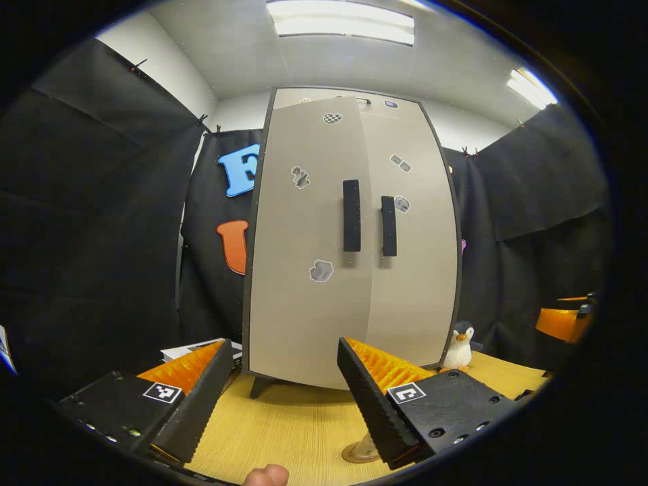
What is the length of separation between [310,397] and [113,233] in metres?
0.863

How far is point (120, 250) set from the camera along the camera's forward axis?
0.493 m

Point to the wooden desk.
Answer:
(288, 425)

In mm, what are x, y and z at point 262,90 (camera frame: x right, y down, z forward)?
(-534, -1804, 1630)

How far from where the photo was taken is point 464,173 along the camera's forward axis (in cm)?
110.3

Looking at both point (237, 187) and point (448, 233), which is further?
point (237, 187)

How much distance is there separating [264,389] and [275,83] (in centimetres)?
255.2

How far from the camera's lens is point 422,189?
455 mm

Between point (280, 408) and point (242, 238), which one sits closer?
point (280, 408)

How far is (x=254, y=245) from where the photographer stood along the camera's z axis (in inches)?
16.04

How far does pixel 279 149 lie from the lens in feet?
1.436

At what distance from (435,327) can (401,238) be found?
0.240 metres

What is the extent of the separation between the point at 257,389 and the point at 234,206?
0.863m

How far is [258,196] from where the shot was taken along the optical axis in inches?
16.82

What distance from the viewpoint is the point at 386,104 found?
518 millimetres

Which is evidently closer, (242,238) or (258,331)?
(258,331)

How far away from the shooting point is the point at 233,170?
3.231 ft

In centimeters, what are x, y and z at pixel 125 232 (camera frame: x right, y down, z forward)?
(-68.7, -4.6, 51.6)
